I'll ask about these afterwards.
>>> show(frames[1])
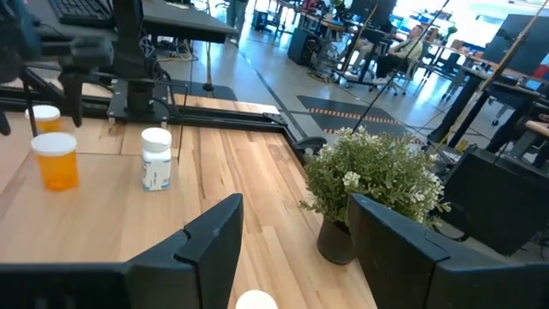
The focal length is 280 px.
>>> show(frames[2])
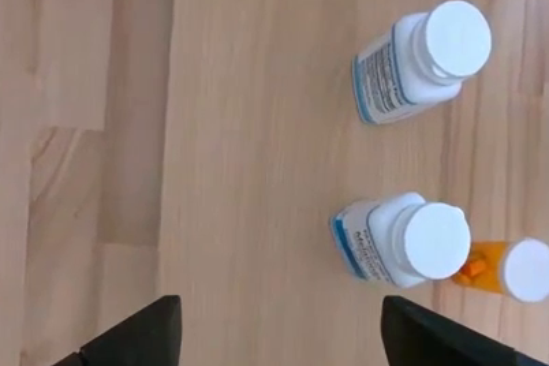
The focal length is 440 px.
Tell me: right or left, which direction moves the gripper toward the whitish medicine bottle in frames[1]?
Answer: left
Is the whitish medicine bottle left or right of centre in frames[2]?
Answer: right
